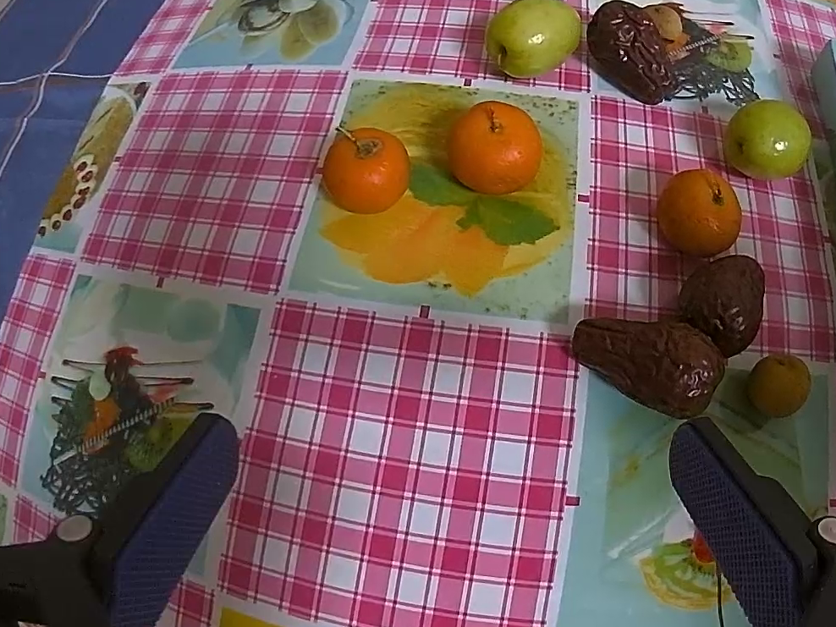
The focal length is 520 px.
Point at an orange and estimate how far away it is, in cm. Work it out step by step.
Pixel: (494, 152)
Endpoints: (448, 147), (542, 147)
Span in the image = 542 − 448 = 94 px
Physical span ≈ 3.8 cm
Distance from the camera = focal length × physical span ÷ span in the image = 520 × 3.8 ÷ 94 = 21.0 cm
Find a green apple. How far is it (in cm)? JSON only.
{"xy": [532, 34], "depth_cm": 22.2}
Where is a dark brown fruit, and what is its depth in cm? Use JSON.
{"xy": [663, 362], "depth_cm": 16.1}
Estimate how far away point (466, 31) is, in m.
0.267
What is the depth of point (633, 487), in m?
0.170
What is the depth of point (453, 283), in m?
0.208
